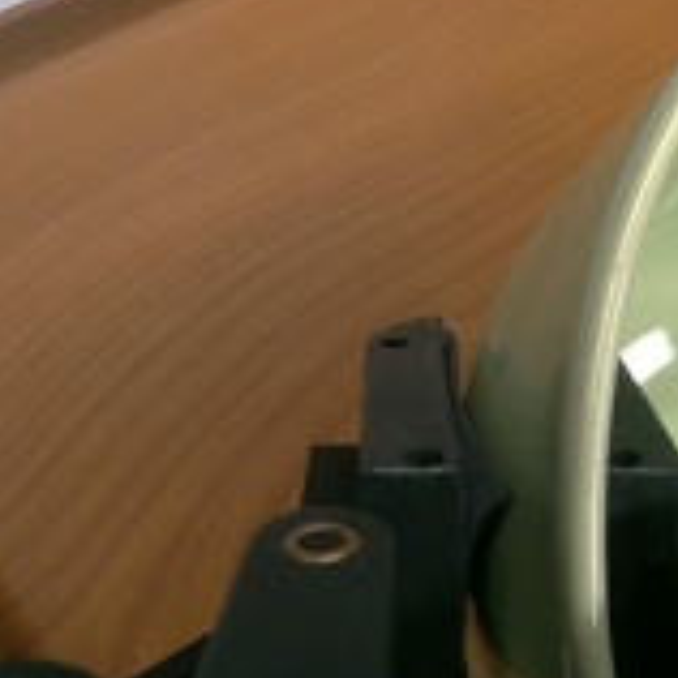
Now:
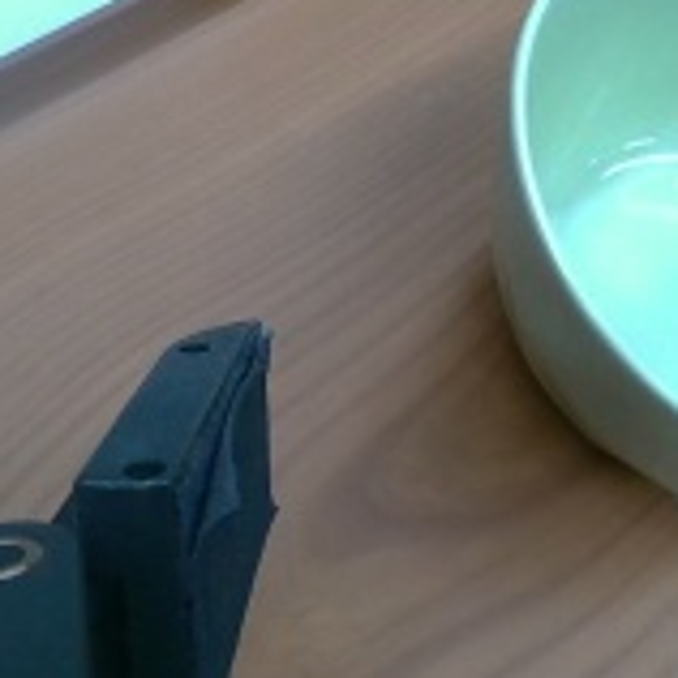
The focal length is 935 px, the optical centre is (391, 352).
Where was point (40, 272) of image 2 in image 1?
[180, 160]
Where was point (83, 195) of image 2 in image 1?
[222, 90]
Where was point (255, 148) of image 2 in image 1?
[383, 63]
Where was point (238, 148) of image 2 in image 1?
[367, 61]
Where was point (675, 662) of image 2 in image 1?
out of view
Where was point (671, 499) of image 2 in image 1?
out of view
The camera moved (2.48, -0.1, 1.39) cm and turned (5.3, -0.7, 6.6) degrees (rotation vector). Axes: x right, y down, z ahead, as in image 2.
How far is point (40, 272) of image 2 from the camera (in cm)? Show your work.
In image 1: (180, 160)
Lens distortion: small
Without the rotation = (180, 160) rotated by (-5.3, 0.7, -6.6) degrees = (179, 273)
Shift in x = 179 - 40 = 139 px
Pixels from centre = 179 - 391 = -212 px
Depth = (focal length * move right - pixels from centre * move ahead) / shift = (935 * 2.48 - (-212) * 1.39) / 139 = (2318.8 - (-294.68)) / 139 = 2613.48 / 139 = 18.8 cm
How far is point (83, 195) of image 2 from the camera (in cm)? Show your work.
In image 1: (222, 90)
Lens distortion: small
Without the rotation = (222, 90) rotated by (-5.3, 0.7, -6.6) degrees = (214, 201)
Shift in x = 214 - 83 = 131 px
Pixels from centre = 214 - 391 = -177 px
Depth = (focal length * move right - pixels from centre * move ahead) / shift = (935 * 2.48 - (-177) * 1.39) / 131 = (2318.8 - (-246.03)) / 131 = 2564.83 / 131 = 19.6 cm
